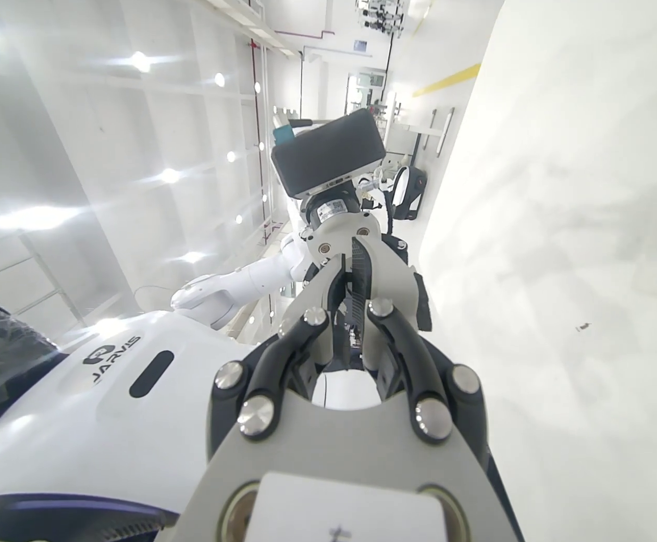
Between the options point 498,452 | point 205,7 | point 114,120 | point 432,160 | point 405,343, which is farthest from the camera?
point 205,7

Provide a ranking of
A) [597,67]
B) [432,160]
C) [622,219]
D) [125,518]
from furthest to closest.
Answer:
[432,160]
[125,518]
[597,67]
[622,219]

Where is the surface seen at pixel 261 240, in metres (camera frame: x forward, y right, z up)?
(8.040, -2.221, 1.089)

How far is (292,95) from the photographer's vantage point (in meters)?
6.529

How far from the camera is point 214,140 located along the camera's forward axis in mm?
5861

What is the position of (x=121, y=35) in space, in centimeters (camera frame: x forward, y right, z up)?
(390.7, -353.0, 405.3)

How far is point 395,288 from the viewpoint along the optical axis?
101 mm

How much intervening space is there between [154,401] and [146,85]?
6.313m

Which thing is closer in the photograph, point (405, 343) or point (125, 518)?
point (405, 343)

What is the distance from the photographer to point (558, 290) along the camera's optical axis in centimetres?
21.7

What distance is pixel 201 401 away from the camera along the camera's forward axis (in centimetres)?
38.3

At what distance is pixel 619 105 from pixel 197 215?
6.795 m

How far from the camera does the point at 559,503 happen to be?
198mm

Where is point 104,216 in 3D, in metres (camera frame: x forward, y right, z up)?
(4.397, -3.930, 1.002)

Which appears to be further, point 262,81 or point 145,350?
point 262,81

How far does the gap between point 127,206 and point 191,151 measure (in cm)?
185.4

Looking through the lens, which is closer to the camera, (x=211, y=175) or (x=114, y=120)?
(x=114, y=120)

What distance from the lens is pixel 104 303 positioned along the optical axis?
4.842 m

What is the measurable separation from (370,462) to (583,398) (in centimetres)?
25.2

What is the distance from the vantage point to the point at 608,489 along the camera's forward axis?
0.533 ft

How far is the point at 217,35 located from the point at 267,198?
4.036 meters

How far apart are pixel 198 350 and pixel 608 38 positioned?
657 millimetres

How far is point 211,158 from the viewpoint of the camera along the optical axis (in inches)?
230.67
